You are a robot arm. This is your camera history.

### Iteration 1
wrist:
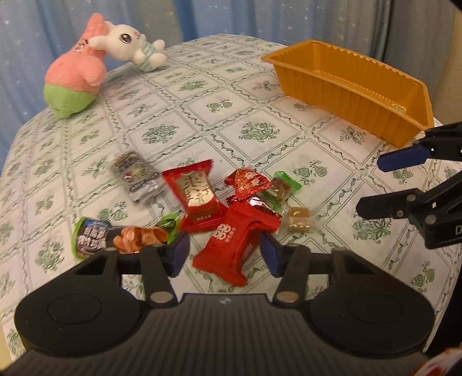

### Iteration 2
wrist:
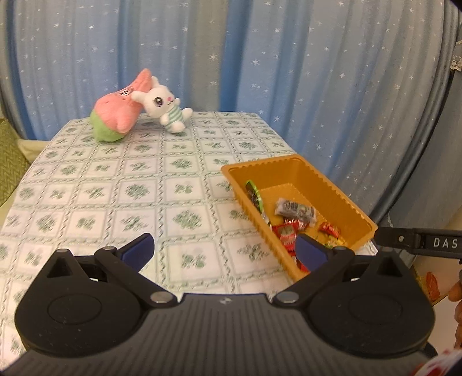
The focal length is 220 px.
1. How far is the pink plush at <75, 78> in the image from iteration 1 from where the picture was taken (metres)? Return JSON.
{"estimate_m": 0.298}
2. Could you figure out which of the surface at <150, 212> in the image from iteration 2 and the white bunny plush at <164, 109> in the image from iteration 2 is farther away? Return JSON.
{"estimate": "white bunny plush at <164, 109> in the image from iteration 2"}
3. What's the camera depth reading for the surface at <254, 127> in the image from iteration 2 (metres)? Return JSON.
{"estimate_m": 0.734}
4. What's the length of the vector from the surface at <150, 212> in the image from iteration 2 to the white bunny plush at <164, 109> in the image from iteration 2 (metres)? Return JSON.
{"estimate_m": 0.331}
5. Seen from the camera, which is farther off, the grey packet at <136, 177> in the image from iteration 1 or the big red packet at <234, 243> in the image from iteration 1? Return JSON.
{"estimate": "grey packet"}
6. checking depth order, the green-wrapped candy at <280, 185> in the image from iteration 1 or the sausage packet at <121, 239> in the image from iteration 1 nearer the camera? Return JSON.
{"estimate": "sausage packet"}
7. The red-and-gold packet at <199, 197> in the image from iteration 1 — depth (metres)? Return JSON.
{"estimate_m": 0.178}
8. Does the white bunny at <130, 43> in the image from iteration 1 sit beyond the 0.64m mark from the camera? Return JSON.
{"estimate": false}
